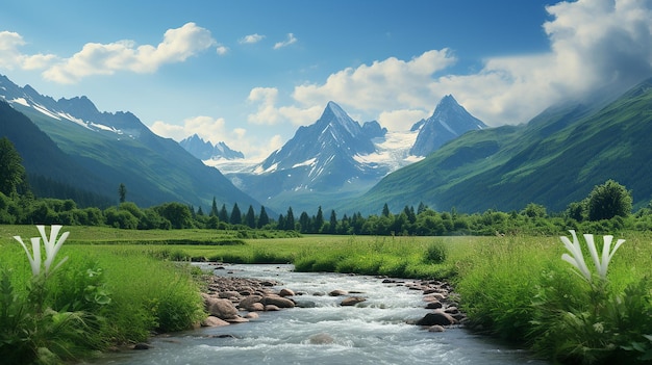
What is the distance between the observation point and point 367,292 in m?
31.1

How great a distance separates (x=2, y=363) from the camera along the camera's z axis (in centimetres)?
1155

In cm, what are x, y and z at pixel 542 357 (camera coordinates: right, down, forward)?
(564, 456, 1447)

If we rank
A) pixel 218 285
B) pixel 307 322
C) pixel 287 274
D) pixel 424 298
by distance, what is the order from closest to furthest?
1. pixel 307 322
2. pixel 424 298
3. pixel 218 285
4. pixel 287 274

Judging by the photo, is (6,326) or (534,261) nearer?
(6,326)

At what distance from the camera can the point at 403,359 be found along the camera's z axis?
15109 millimetres

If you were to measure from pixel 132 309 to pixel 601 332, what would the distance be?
12.2 meters

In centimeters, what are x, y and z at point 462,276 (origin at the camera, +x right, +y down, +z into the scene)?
(566, 387, 2292)

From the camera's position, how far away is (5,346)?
1166cm

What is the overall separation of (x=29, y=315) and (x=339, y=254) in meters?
40.5

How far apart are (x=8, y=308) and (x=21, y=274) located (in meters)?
2.32

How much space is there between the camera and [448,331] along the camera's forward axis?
1931 cm

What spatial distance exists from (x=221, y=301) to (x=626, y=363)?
50.9ft

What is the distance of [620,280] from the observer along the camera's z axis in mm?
13500

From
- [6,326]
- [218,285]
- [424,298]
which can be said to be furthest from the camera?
[218,285]

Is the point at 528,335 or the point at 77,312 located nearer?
the point at 77,312

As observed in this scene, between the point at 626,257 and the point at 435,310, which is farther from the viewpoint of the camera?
the point at 435,310

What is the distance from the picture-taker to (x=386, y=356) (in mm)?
15508

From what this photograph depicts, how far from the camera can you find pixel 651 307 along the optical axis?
437 inches

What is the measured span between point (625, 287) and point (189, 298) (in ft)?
43.3

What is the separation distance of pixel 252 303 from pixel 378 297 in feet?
21.9

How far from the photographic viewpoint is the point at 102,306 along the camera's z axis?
14703mm

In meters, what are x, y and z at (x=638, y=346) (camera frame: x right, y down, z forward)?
(6.02, 3.16, 10.66)
